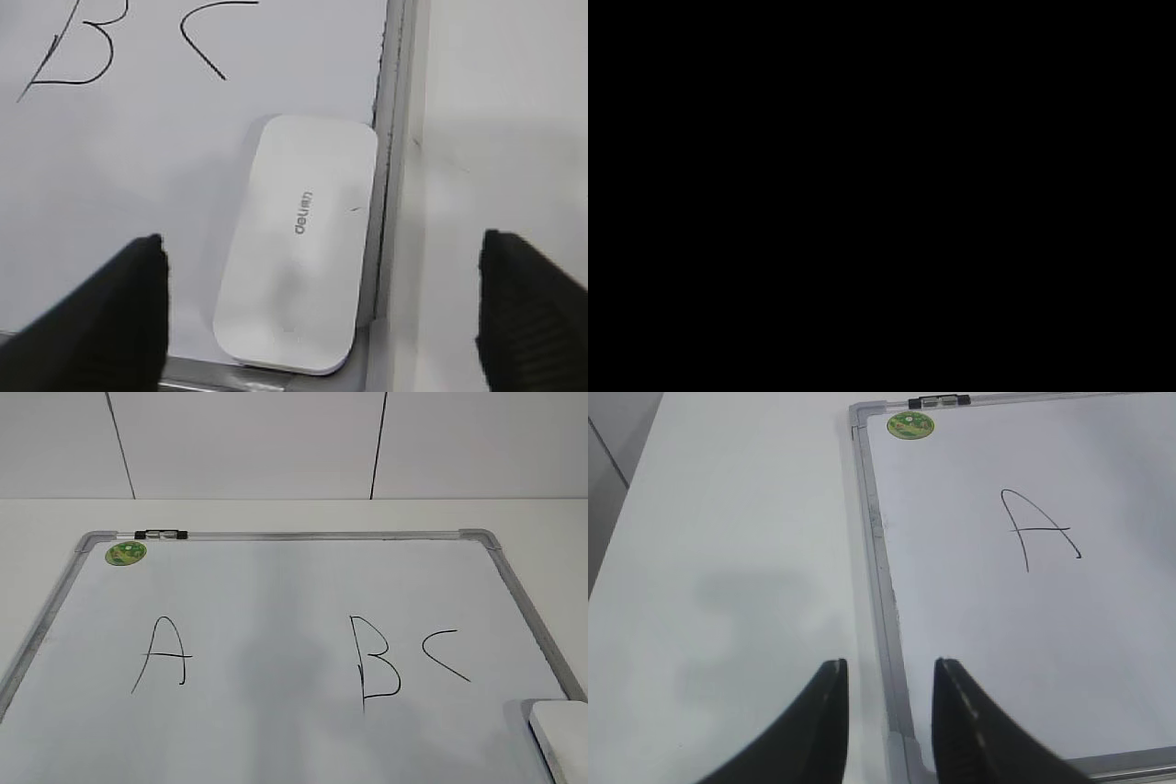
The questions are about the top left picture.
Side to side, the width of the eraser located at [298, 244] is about 6.1 centimetres.
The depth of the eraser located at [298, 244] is 29.5 centimetres.
